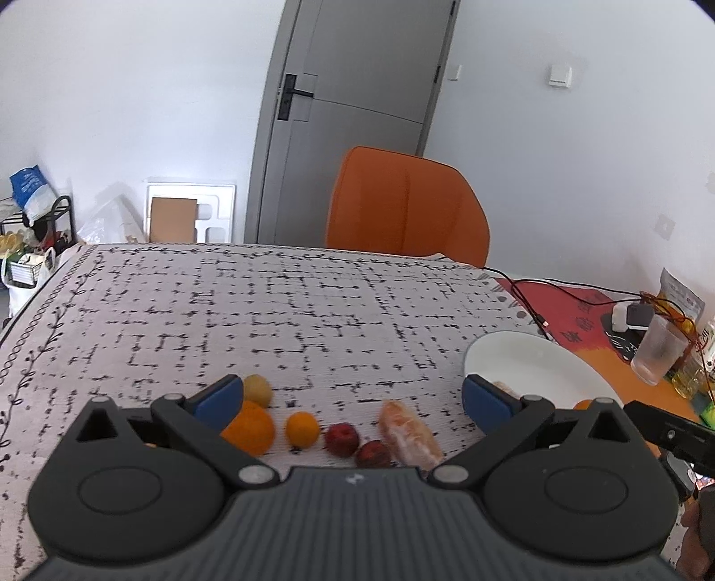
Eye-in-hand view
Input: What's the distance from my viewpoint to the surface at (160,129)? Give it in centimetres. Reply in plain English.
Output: Maybe 124.4 cm.
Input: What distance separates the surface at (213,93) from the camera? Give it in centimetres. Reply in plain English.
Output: Close to 124.3 cm.
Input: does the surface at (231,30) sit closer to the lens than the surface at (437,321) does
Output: No.
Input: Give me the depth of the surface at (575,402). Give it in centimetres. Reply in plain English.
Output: Looks like 29.5 cm.
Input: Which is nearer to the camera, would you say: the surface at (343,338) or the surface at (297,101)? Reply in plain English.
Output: The surface at (343,338) is closest.
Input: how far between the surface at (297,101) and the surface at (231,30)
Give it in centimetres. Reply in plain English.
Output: They're about 51.6 cm apart.
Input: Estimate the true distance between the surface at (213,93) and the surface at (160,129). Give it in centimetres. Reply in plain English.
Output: roughly 30.9 cm
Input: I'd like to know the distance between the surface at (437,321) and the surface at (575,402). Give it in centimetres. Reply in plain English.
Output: roughly 19.7 cm
